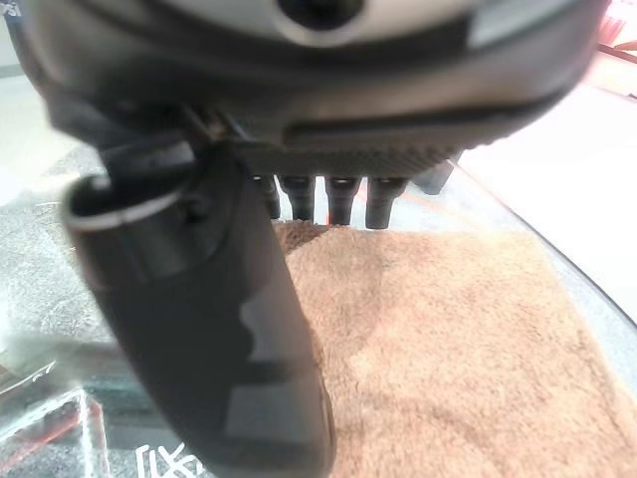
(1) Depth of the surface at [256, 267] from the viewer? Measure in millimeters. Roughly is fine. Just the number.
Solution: 56
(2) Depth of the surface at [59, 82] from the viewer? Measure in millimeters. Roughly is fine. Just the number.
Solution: 49
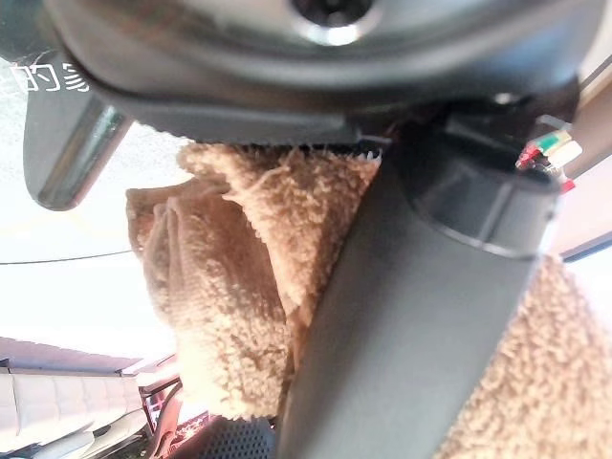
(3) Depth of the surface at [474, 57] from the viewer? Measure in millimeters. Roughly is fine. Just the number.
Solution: 45
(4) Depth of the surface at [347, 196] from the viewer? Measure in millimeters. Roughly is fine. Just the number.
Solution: 73
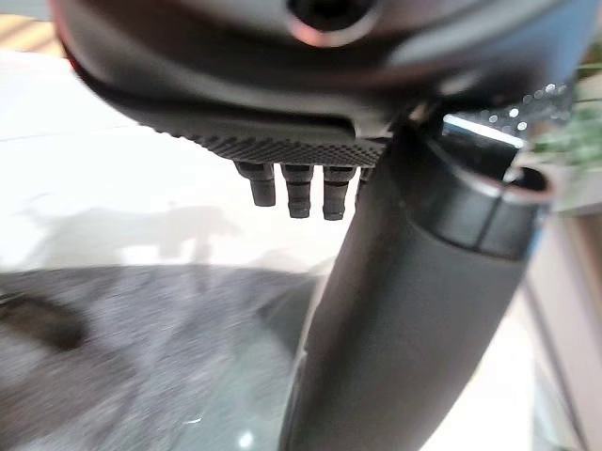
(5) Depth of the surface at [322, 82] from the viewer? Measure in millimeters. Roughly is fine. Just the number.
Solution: 49
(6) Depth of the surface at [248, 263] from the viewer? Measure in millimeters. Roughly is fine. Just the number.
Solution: 655
